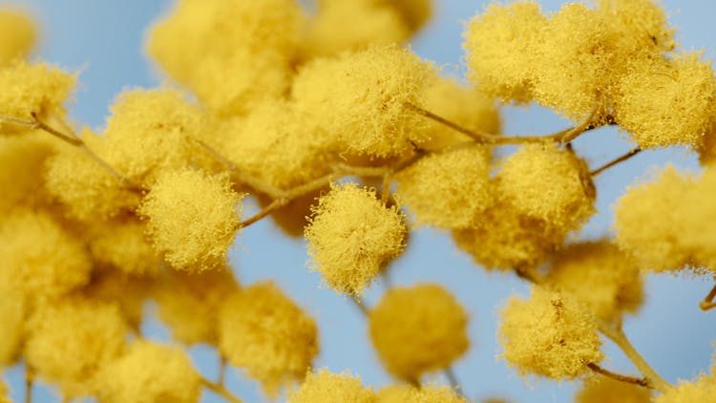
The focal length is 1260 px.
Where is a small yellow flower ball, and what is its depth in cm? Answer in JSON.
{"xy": [353, 237], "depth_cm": 9.1}
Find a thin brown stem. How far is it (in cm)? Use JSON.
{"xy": [511, 138], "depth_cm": 10.0}
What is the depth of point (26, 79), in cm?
10.2
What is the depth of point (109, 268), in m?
0.11
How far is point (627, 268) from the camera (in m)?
0.10
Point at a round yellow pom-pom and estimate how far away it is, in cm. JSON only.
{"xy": [366, 98], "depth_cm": 9.3}
